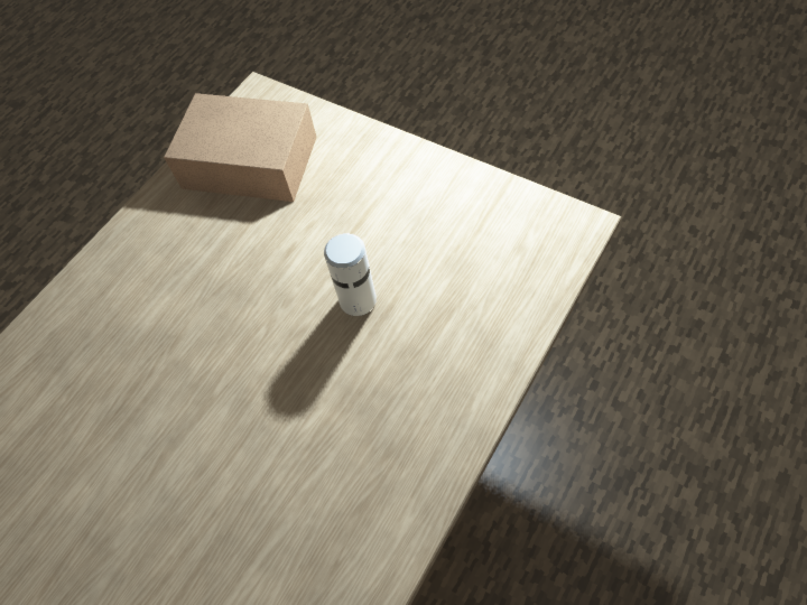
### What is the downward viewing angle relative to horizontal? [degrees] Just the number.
60

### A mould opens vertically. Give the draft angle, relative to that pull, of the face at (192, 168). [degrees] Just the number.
0

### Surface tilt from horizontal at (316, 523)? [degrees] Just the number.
0

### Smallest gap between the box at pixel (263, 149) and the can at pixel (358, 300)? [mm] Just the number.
190

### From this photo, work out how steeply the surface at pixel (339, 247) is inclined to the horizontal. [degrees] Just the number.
0

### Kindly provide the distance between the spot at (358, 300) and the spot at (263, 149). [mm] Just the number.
298

